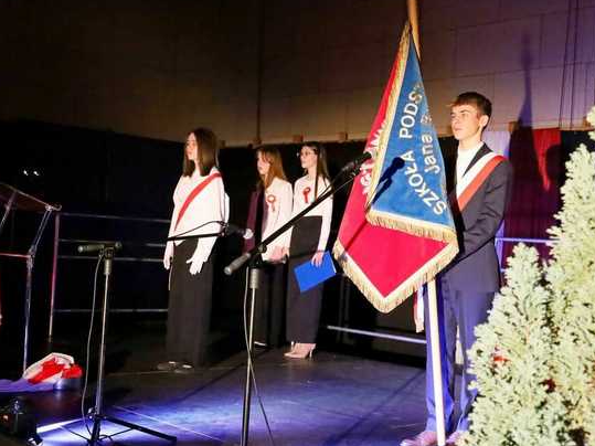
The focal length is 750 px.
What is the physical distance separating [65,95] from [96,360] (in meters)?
3.48

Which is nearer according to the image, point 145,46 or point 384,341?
point 384,341

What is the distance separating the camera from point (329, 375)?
504 cm

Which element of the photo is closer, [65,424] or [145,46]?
[65,424]

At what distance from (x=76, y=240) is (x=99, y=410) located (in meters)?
4.27

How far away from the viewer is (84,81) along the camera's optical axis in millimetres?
7868

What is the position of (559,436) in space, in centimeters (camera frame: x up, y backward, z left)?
(-39, -138, -48)

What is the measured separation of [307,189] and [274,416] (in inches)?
97.0

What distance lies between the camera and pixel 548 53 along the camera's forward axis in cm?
637

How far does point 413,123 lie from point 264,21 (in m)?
6.12

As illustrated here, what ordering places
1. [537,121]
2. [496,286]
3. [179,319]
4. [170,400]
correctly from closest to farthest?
[496,286]
[170,400]
[179,319]
[537,121]

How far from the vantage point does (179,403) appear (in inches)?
156

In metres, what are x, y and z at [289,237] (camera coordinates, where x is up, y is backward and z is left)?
(-0.12, -6.20, 0.06)

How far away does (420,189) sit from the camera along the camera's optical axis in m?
3.03

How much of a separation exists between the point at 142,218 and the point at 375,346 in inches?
110

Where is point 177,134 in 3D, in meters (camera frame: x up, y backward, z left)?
(1.04, -8.81, 1.41)

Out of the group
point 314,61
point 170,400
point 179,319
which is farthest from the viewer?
point 314,61

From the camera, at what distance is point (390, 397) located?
173 inches

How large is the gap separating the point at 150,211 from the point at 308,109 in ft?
6.79

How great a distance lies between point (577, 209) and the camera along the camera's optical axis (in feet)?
4.59

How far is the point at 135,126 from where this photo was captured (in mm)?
8393

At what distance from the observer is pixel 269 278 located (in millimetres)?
6699

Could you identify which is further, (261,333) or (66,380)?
(261,333)
